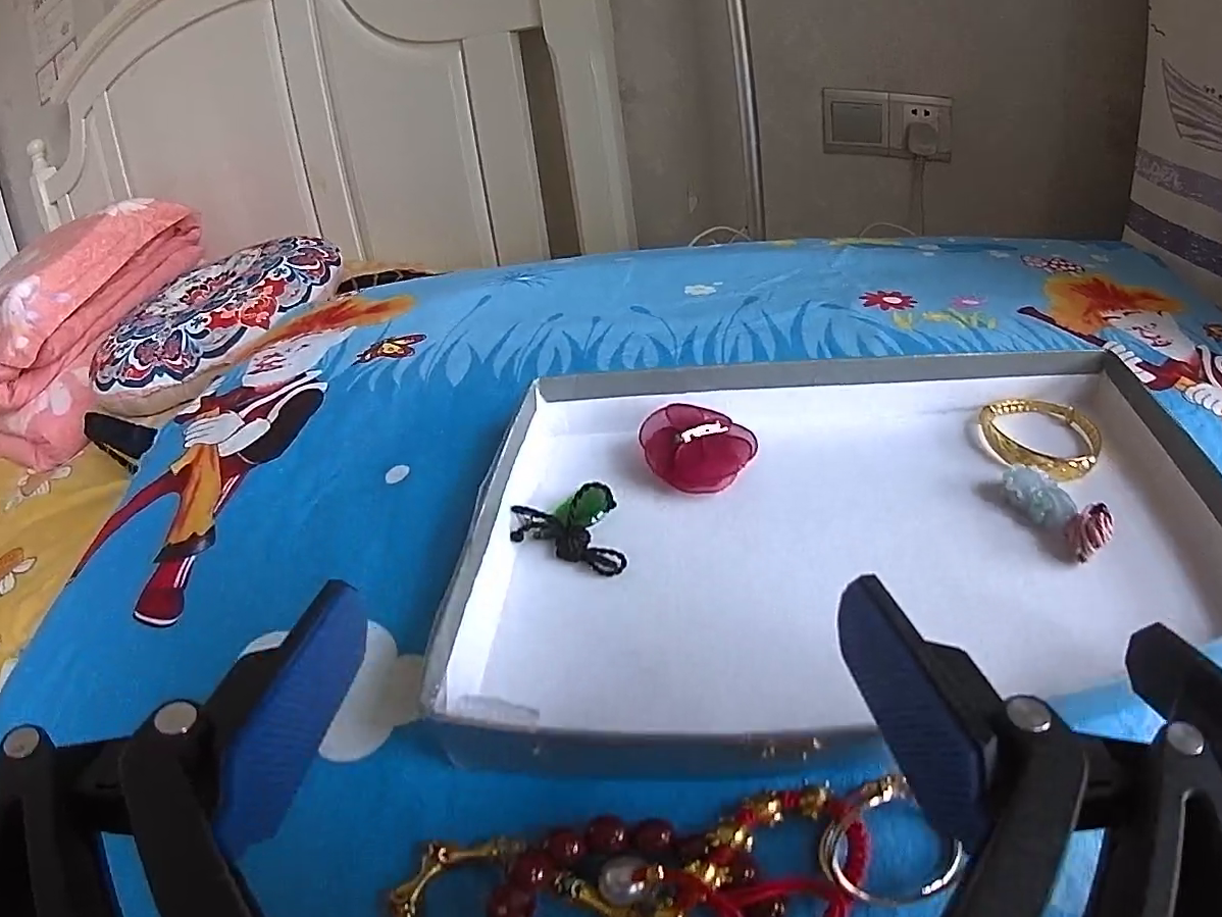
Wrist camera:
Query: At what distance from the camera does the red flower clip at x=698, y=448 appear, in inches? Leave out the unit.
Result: 9.6
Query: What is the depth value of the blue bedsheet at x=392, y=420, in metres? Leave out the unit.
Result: 0.331
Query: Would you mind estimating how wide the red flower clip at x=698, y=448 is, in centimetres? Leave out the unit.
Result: 4.3
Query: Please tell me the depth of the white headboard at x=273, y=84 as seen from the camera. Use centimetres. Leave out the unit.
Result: 81.6
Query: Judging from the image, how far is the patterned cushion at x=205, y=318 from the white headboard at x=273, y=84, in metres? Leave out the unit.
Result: 0.492
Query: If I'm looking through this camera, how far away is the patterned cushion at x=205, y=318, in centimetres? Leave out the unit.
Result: 59.7
